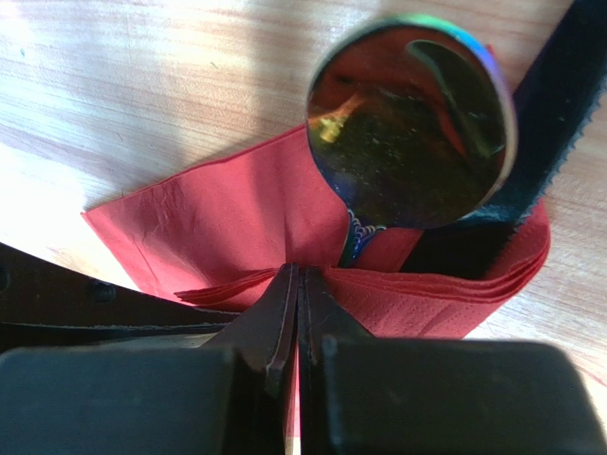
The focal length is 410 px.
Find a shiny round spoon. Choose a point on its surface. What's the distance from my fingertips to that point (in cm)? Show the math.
Where the fingertips would meet: pixel (296, 273), depth ≈ 14.9 cm
Shiny round spoon: pixel (411, 112), depth ≈ 9.0 cm
Ahead = object depth - fingertip depth = 9.0 - 14.9 = -5.9 cm
Right of the fingertips ≈ 2.6 cm
Down from the fingertips ≈ -4.2 cm
Straight-line distance = √(ahead² + right² + down²) = √((-5.9)² + 2.6² + (-4.2)²) = 7.7 cm
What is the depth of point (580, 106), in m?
0.077
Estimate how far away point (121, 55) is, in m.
0.124
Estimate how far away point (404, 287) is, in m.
0.123
